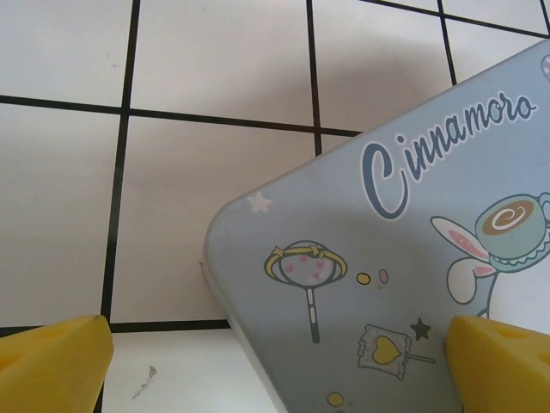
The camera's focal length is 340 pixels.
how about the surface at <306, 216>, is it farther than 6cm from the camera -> Yes
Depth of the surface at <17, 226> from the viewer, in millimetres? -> 141mm
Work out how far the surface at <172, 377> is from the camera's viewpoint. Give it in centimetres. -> 14.1cm
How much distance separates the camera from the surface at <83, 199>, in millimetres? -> 150mm
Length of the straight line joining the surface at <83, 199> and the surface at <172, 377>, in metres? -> 0.086m
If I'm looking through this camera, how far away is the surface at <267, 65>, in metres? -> 0.191m
